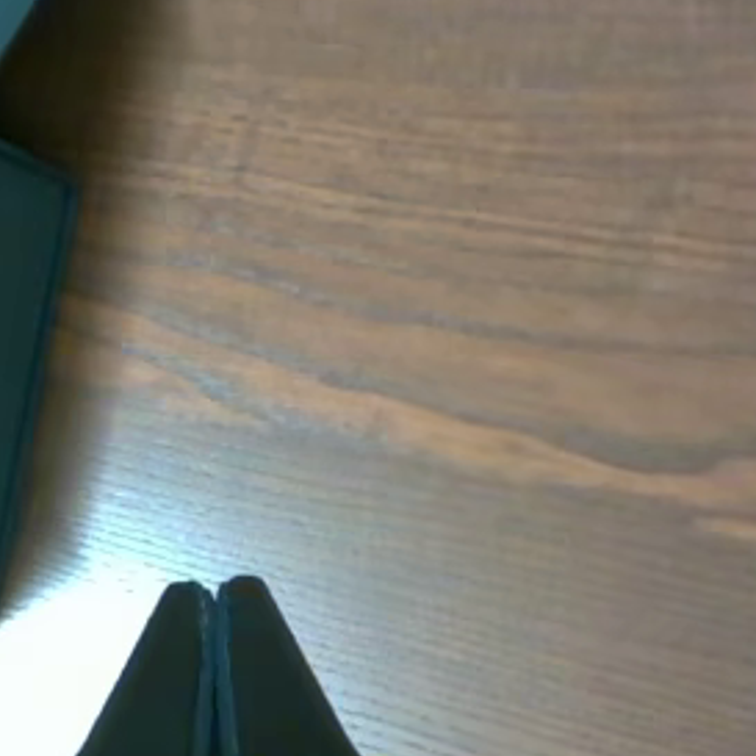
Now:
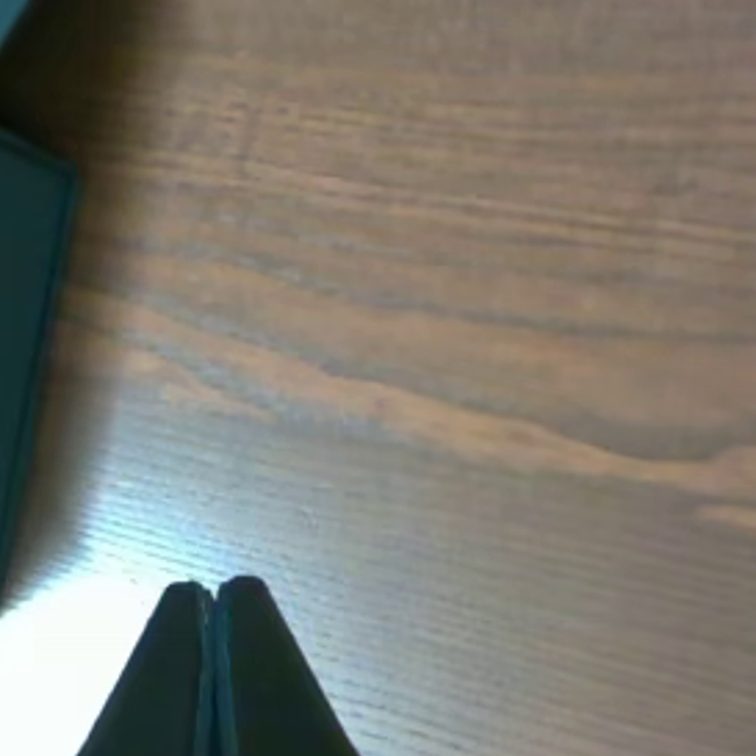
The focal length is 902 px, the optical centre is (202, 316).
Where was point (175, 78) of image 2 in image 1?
[174, 90]
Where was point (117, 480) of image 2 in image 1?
[115, 490]
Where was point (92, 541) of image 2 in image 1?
[90, 551]
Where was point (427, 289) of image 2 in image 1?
[425, 301]
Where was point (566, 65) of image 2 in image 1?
[563, 79]
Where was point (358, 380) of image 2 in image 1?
[355, 392]
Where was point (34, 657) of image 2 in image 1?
[31, 667]
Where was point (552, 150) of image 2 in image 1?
[549, 164]
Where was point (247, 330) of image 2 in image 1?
[245, 341]
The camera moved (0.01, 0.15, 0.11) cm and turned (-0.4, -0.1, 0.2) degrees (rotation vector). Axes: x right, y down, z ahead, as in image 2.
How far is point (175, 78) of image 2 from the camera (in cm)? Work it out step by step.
Same point in image 1: (174, 90)
Lens distortion: small
Corrected for the turn = (174, 90) rotated by (0.4, 0.1, -0.2) degrees = (175, 83)
Parallax in y = 83 − 78 = 5 px, too small to triangulate
Depth ≈ 34.3 cm
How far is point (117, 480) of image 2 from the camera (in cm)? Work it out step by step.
Same point in image 1: (115, 490)
Lens distortion: small
Corrected for the turn = (115, 490) rotated by (0.4, 0.1, -0.2) degrees = (117, 484)
Parallax in y = 484 − 480 = 4 px, too small to triangulate
Depth ≈ 33.8 cm
